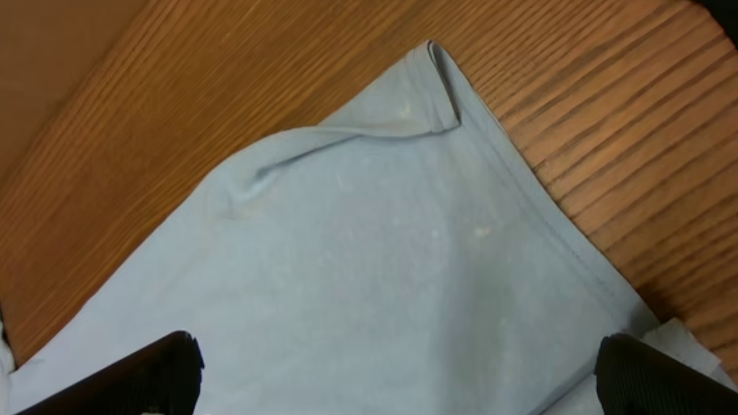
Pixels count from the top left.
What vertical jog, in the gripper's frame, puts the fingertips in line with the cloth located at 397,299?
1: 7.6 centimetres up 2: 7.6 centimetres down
2
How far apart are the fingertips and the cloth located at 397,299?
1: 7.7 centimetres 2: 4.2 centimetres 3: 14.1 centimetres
3
